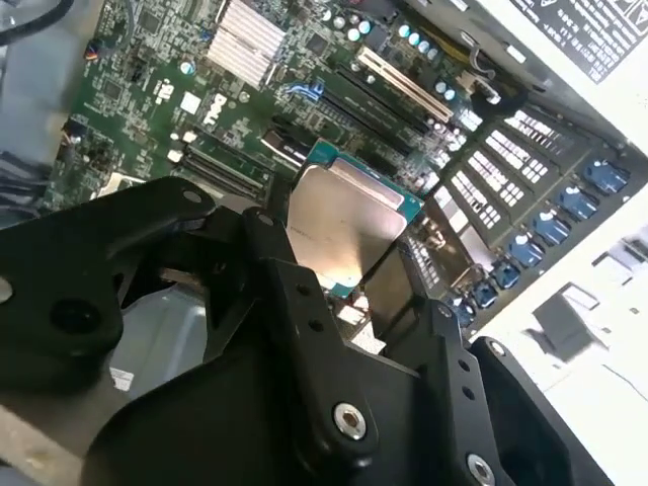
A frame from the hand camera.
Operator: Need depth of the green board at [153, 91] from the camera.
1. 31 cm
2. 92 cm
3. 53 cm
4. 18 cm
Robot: 1
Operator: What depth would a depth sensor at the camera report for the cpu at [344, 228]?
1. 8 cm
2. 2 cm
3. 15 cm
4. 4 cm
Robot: 3
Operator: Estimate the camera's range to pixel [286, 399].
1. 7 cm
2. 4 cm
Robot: 1
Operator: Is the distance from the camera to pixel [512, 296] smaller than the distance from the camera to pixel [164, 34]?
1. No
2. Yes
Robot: 2
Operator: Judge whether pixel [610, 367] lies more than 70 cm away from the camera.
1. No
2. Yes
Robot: 1
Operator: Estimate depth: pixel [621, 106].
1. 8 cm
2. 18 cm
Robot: 2
